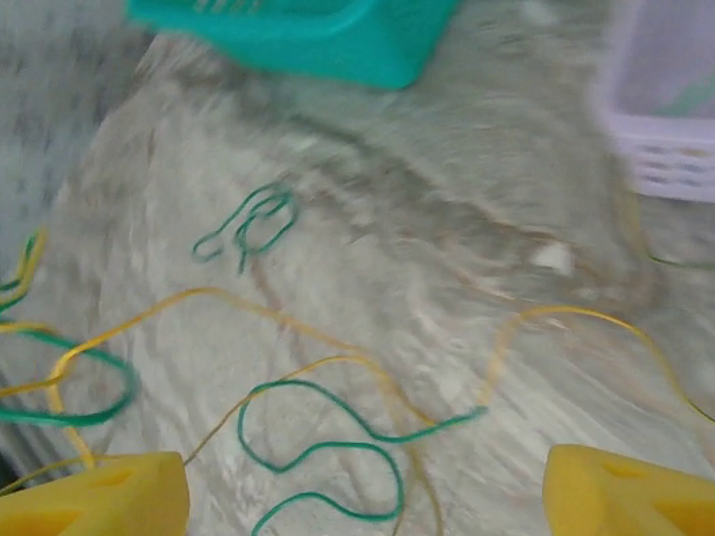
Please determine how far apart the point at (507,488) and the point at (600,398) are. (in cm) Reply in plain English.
approx 6 centimeters
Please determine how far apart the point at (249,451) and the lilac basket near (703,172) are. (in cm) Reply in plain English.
approx 30 centimeters
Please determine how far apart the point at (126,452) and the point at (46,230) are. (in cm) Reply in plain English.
approx 30 centimeters
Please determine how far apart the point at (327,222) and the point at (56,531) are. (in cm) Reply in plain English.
approx 31 centimeters
